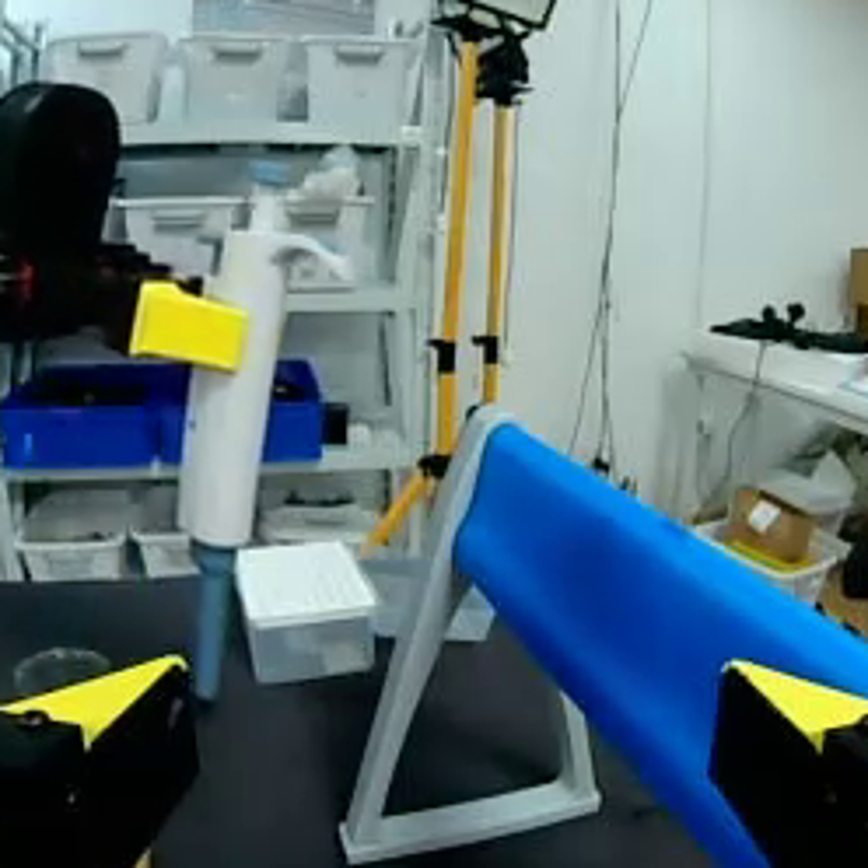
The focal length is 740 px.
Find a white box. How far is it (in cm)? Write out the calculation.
Pixel: (309, 600)
Edges: (247, 618), (372, 604)
Apparent size = sqrt((372 - 247)**2 + (618 - 604)**2) = 126 px
Physical size ~ 10.0 cm
Depth = focal length * physical size / apparent size = 740 * 10.0 / 126 = 58.7 cm
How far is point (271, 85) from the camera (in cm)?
167.9
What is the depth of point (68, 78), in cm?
146.6
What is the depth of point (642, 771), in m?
0.194
